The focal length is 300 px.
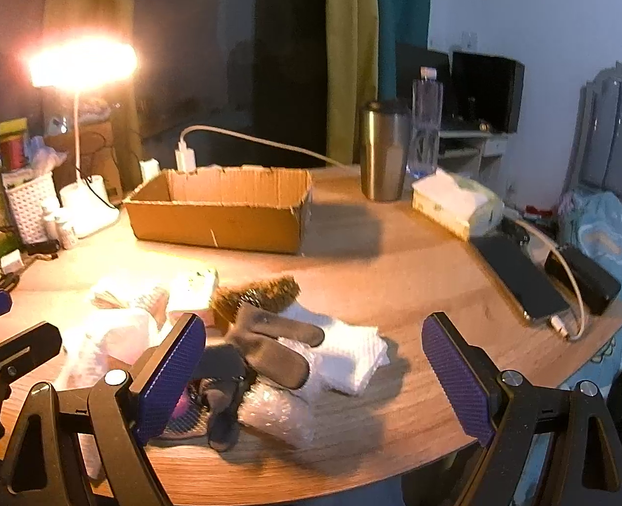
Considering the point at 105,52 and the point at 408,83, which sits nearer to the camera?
the point at 105,52

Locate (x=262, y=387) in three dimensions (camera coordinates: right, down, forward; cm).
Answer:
(-3.2, 9.0, 18.6)

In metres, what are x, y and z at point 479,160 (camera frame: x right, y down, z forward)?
(0.912, -0.485, 1.392)

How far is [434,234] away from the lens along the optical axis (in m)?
0.405

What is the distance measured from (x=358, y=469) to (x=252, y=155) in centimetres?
100.2

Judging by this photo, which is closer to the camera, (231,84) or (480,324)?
(480,324)

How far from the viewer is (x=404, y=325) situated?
272mm

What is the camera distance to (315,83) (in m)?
1.000

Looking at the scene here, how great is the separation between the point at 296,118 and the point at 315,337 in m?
0.993

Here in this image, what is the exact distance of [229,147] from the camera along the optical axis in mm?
956

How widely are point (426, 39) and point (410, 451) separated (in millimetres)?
1778

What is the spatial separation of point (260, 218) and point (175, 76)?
0.751m

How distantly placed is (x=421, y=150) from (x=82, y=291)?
64.0 cm

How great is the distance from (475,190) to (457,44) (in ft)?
6.052

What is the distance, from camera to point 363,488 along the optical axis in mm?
154

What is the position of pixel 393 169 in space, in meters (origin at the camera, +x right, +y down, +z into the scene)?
(0.133, -0.133, 0.462)

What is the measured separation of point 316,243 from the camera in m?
0.399

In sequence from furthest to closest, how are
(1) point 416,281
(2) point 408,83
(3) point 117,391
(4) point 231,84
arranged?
(2) point 408,83
(4) point 231,84
(1) point 416,281
(3) point 117,391

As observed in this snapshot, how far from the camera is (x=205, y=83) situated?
0.821 meters

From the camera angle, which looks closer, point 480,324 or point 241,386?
point 241,386

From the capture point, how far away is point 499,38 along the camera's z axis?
1286 mm

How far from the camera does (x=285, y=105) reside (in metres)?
1.000

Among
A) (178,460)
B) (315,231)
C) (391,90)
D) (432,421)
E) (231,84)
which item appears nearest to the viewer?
(178,460)
